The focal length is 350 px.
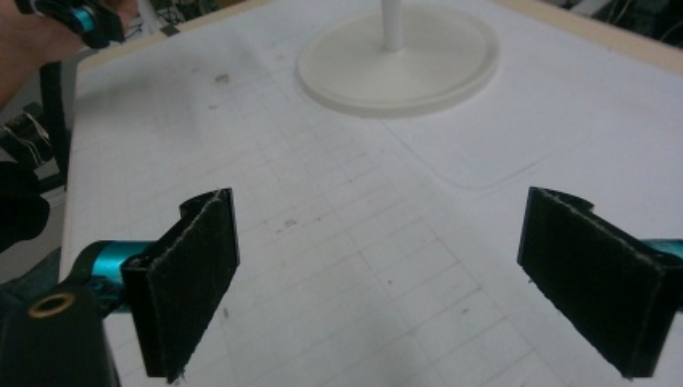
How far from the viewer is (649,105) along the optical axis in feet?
0.894

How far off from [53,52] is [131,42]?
0.193m

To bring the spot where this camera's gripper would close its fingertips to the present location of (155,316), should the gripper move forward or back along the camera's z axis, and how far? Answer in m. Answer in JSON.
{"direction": "back", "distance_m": 0.049}

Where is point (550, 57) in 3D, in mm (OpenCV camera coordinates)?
(202, -131, 336)

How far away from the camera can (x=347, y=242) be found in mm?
231

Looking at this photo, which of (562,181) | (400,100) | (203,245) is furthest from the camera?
(400,100)

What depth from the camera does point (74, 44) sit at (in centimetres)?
34.6

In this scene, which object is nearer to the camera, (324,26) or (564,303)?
(564,303)

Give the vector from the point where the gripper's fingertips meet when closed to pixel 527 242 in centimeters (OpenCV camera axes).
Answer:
(4.3, 0.7, -1.6)

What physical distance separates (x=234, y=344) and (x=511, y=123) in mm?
259

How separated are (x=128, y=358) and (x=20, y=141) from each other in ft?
5.506

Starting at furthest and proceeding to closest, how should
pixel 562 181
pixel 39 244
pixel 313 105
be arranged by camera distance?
pixel 39 244, pixel 313 105, pixel 562 181

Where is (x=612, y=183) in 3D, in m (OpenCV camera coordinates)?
(0.180, -0.007, 0.230)

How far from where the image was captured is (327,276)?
0.217 meters

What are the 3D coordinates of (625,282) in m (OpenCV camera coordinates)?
(0.054, 0.017, 0.066)

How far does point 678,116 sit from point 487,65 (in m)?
0.146

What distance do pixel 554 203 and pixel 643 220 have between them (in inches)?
7.09

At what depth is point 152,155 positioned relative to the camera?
32.6cm

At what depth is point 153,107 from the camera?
1.265 feet

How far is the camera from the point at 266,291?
216mm

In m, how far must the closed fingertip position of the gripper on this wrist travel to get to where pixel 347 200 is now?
0.142

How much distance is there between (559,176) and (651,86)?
138 mm

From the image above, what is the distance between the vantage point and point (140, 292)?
0.204 feet

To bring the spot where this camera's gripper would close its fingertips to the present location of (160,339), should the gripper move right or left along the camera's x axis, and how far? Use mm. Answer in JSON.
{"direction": "left", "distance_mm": 42}

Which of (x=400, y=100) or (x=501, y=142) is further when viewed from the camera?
(x=400, y=100)

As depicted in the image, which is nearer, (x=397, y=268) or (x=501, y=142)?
(x=397, y=268)

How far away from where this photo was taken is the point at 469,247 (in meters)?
0.215
